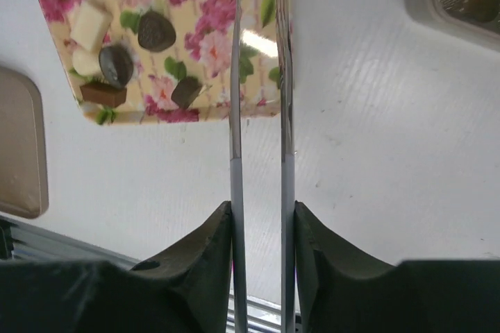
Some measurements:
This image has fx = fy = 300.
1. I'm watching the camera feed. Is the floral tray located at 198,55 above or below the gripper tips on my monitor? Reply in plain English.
In the frame, the floral tray located at 198,55 is above the gripper tips.
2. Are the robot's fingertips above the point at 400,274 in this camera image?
Yes.
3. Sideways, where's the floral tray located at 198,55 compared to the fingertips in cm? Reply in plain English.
6.0 centimeters left or so.
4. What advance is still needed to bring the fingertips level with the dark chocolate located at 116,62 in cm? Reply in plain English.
Around 15.5 centimeters to go.
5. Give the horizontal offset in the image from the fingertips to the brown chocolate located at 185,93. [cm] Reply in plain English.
I'd say 7.0 centimeters left.
